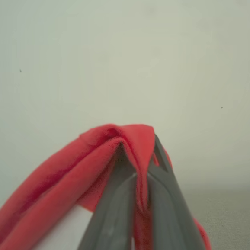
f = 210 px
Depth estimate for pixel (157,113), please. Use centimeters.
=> 58.2 cm, roughly.
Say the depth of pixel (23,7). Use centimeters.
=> 51.1 cm or so.
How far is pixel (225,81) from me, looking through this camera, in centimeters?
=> It's 54.7 cm away.
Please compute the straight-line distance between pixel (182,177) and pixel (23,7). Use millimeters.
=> About 610 mm.
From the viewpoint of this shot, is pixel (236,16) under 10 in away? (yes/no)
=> no
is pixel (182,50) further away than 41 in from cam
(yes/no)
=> no
